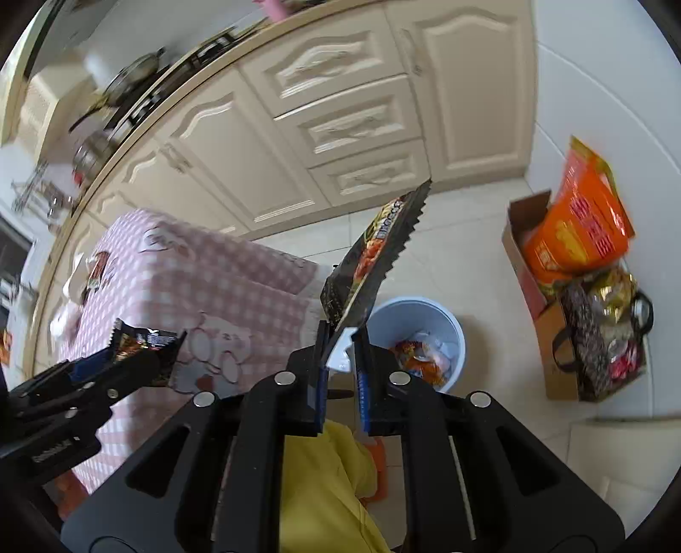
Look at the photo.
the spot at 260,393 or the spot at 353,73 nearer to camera spot at 260,393
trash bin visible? Yes
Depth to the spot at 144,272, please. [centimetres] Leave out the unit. 21.3
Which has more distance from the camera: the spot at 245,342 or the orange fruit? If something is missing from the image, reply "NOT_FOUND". NOT_FOUND
